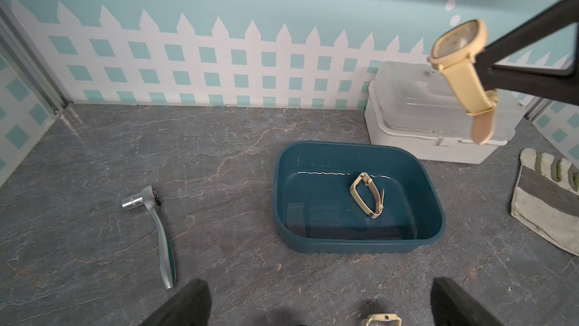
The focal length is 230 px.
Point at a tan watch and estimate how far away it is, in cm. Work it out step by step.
Location: (456, 48)
Edge pixels: (450, 30), (494, 111)
Apparent span = √((494 − 450)² + (111 − 30)²) = 92 px
Actual span ≈ 6.2 cm
Depth = focal length × actual span / apparent span = 230 × 6.2 / 92 = 15.5 cm
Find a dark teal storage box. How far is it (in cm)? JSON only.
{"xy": [321, 220], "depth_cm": 37.1}
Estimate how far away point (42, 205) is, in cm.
32.8
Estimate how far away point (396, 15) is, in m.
0.48
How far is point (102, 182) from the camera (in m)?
0.36
